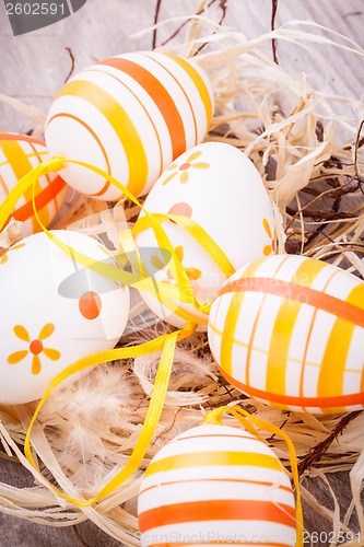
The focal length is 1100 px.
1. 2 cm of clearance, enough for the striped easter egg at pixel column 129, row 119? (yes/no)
no
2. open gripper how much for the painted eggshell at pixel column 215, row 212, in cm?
4.1
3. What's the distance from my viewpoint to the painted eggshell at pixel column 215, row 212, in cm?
32.9
